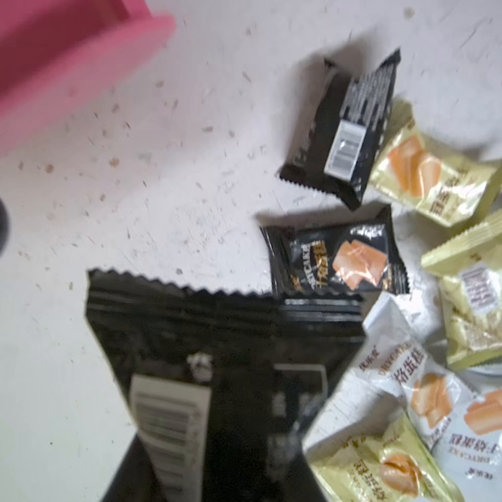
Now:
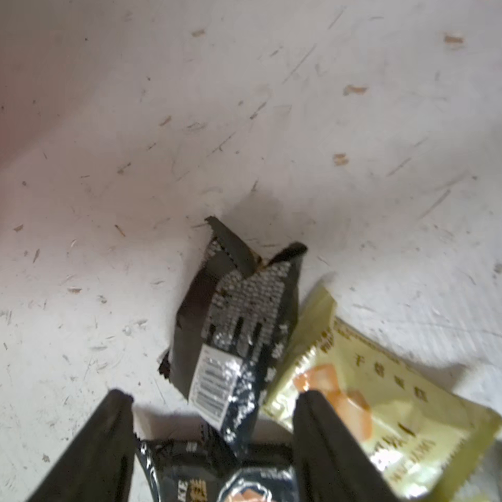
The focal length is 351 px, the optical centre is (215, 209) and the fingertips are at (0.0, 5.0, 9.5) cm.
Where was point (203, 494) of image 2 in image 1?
[323, 249]
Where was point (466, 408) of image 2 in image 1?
[490, 162]
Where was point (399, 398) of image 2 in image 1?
[454, 155]
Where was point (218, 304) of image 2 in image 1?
[352, 91]
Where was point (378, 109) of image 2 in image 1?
out of view
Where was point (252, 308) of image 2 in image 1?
[373, 92]
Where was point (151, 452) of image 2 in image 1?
[279, 232]
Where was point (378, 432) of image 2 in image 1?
[443, 176]
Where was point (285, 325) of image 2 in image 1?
[389, 108]
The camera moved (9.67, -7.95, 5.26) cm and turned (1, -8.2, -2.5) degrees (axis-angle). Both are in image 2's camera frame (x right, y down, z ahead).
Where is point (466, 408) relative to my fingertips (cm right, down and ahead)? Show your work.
Same point in image 1: (490, 162)
Lens distortion: small
Without the rotation = (490, 162) rotated by (-1, 8.2, 2.5) degrees = (583, 177)
Shift in y = 177 − 408 = -231 px
Pixels from centre = 177 − 209 = -32 px
Depth = (focal length × move down − pixels from centre × move ahead) ÷ shift = (351 × (-7.95) − (-32) × 5.26) ÷ (-231) = (-2790.45 − (-168.32)) ÷ (-231) = -2622.13 ÷ (-231) = 11.4 cm
Right of the camera ≈ 8.2 cm
Down from the camera ≈ 6.1 cm
From the fingertips = (right, down, depth) − fingertips = (8.2, 6.1, 11.4) − (0.0, 5.0, 9.5) = (8.2, 1.1, 1.9) cm
Between the fingers? no
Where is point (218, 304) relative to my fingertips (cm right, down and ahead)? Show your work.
Same point in image 1: (352, 91)
Lens distortion: small, but non-square pixels can throw off triangulation
Depth ≈ 11.8 cm
Right of the camera ≈ 0.1 cm
Down from the camera ≈ 3.0 cm
From the fingertips = (right, down, depth) − fingertips = (0.1, 3.0, 11.8) − (0.0, 5.0, 9.5) = (0.1, -2.0, 2.3) cm
Between the fingers? no
